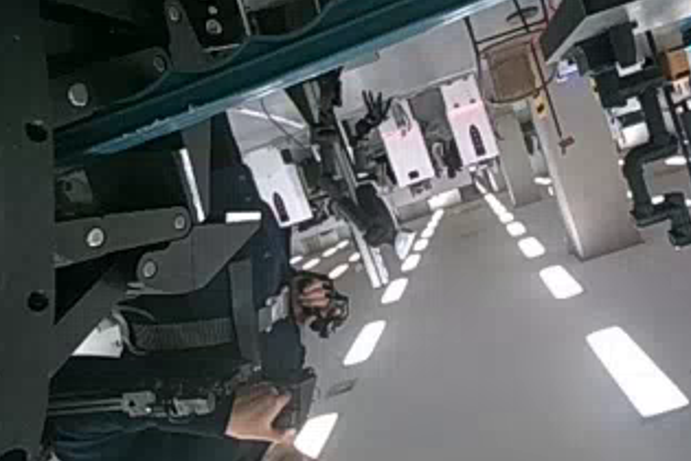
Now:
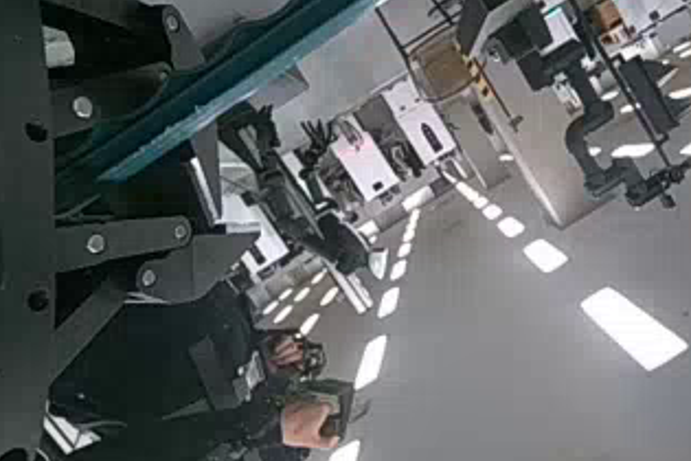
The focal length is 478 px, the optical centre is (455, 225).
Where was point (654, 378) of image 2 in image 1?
[648, 427]
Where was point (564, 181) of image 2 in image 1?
[598, 213]
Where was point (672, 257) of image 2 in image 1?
[689, 314]
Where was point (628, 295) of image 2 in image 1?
[637, 339]
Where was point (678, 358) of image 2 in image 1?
[677, 412]
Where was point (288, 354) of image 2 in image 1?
[315, 298]
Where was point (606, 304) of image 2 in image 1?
[613, 342]
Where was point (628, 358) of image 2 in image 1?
[625, 401]
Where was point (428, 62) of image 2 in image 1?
[497, 63]
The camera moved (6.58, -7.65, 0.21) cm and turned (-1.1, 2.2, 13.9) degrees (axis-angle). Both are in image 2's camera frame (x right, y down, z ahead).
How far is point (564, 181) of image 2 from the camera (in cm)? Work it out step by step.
In image 1: (598, 213)
Lens distortion: small
With the camera's turn undone = (598, 213) rotated by (1.1, -2.2, -13.9) degrees = (570, 173)
Shift in y = 173 − 181 = -8 px, too small to triangulate
Depth by eye ≈ 557.2 cm
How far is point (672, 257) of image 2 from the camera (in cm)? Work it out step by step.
In image 1: (689, 314)
Lens distortion: small
With the camera's turn undone = (689, 314) rotated by (1.1, -2.2, -13.9) degrees = (679, 248)
Shift in y = 248 − 257 = -9 px, too small to triangulate
Depth by eye ≈ 368.3 cm
